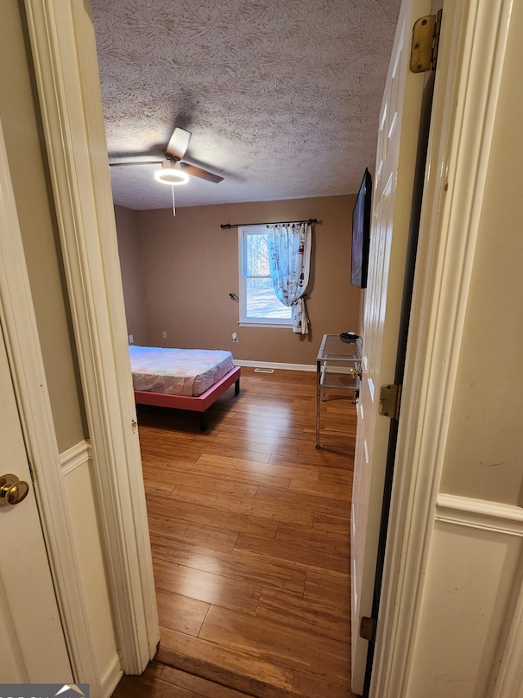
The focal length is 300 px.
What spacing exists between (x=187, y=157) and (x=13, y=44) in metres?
2.29

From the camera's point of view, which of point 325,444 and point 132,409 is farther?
point 325,444

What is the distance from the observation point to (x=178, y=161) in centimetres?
237

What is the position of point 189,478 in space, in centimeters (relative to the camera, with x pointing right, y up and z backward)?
(-54, -97, -220)

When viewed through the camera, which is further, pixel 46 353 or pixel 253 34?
pixel 253 34

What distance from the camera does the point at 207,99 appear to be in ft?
5.91

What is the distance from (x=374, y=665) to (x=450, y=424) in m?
0.83

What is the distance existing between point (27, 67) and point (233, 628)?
2.00 meters

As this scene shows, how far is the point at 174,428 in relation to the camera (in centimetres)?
294

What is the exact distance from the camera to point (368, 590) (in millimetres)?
979

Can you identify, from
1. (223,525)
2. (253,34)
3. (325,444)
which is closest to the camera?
(253,34)

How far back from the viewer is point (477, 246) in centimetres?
60

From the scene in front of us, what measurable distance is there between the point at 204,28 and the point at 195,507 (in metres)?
2.51

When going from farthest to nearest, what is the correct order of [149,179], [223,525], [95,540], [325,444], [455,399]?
[149,179], [325,444], [223,525], [95,540], [455,399]

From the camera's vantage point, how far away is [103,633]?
103 cm

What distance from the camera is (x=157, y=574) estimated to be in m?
1.50

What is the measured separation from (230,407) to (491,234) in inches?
119

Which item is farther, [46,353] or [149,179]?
[149,179]

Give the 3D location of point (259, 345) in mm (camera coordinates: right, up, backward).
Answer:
(-43, 43, -4814)

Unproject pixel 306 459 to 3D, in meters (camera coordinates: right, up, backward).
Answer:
(0.37, -0.91, -2.43)

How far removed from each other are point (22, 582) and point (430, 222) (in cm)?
129

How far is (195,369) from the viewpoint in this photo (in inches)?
120

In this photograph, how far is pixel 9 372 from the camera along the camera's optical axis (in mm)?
677
